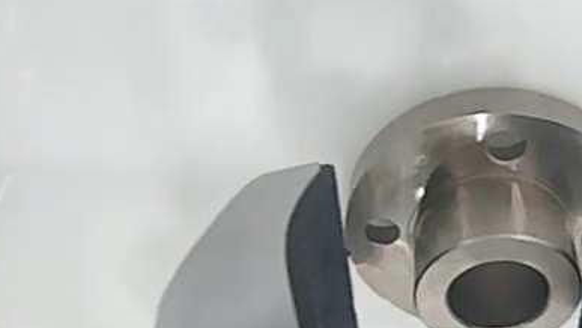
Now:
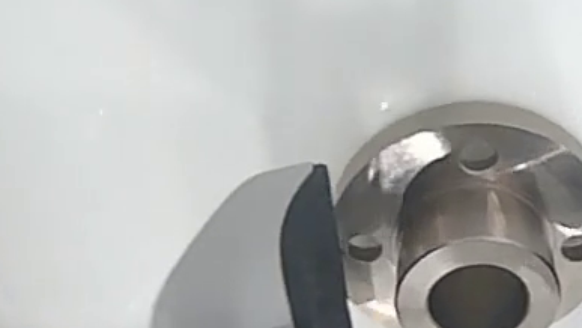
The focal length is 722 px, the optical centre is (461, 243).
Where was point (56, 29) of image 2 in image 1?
out of view
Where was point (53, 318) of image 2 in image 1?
out of view
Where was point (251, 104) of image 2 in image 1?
out of view
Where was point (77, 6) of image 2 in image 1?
out of view
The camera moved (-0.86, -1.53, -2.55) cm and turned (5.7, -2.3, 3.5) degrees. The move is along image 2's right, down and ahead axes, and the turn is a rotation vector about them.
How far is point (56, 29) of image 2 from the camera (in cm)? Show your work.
In image 1: out of view, so can't triangulate
Estimated depth: about 11.6 cm
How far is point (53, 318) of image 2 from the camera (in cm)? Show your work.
In image 1: out of view, so can't triangulate
Estimated depth: about 15.4 cm
